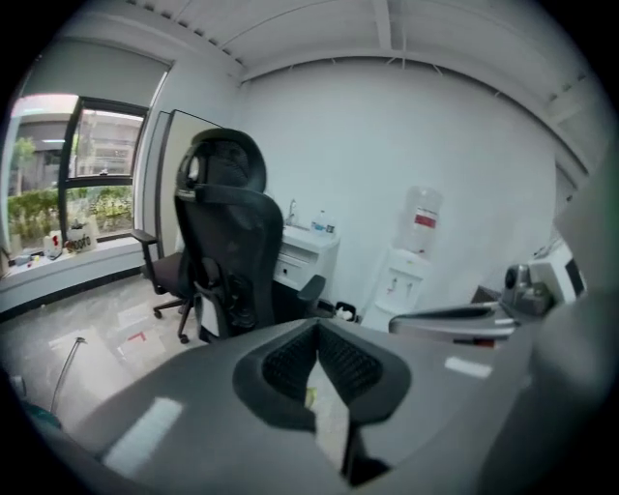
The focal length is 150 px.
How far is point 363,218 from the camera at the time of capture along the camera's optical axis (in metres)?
1.150

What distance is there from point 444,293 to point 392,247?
699 mm

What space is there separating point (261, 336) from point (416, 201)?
1101mm

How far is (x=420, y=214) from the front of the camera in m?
0.795

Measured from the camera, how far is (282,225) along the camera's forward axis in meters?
0.291

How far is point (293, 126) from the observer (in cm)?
122.0

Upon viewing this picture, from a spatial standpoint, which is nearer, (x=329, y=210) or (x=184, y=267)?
(x=184, y=267)

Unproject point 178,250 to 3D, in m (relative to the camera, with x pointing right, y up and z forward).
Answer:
(-0.691, -0.016, 0.605)

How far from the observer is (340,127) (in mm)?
1066

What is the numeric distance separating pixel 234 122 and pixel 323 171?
152.0cm

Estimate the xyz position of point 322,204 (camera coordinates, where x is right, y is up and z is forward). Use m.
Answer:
(0.098, 0.383, 1.256)

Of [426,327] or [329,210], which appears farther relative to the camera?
[329,210]

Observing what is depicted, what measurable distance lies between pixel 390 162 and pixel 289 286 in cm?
122.9

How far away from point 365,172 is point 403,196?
0.364 metres

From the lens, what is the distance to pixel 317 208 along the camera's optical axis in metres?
1.279

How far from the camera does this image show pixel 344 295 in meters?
1.330

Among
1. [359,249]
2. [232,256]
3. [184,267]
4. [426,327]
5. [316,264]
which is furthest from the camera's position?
[359,249]

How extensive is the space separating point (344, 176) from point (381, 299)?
1014 millimetres

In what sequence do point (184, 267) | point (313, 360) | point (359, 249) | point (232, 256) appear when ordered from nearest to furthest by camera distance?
1. point (313, 360)
2. point (232, 256)
3. point (184, 267)
4. point (359, 249)

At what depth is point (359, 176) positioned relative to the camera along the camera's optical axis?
1.094 metres

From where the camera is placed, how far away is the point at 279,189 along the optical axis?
1383 millimetres

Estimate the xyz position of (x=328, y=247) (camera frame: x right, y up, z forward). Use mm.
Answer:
(111, -2, 952)

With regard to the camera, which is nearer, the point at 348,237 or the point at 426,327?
the point at 426,327
